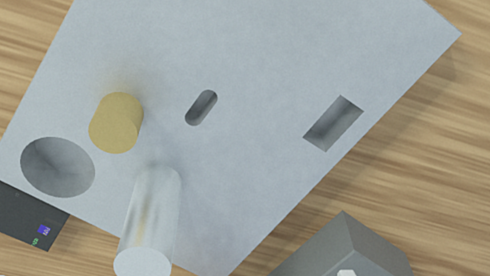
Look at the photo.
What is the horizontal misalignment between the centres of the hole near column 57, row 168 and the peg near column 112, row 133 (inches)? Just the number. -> 2
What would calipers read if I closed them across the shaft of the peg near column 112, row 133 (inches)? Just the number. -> 1
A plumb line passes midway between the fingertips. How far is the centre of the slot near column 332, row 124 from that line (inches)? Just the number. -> 3
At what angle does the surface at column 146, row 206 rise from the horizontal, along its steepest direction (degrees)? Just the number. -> 90
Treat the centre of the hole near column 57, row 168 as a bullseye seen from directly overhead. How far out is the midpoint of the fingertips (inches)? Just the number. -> 3
